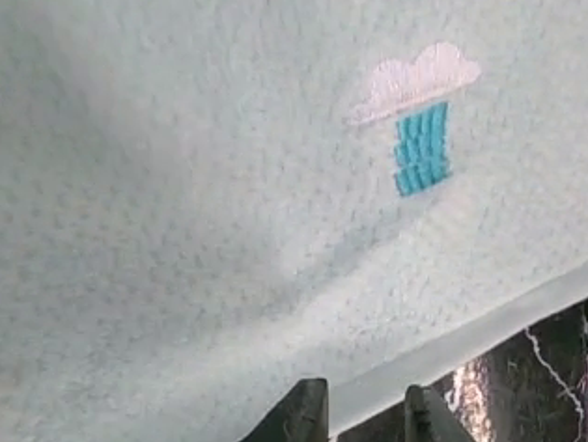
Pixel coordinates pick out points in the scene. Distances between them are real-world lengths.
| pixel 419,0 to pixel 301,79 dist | 34 millimeters |
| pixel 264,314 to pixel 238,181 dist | 34 millimeters |
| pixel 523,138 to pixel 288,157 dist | 69 millimeters |
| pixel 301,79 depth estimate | 168 millimeters |
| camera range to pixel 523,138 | 198 millimeters |
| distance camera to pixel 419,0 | 174 millimeters |
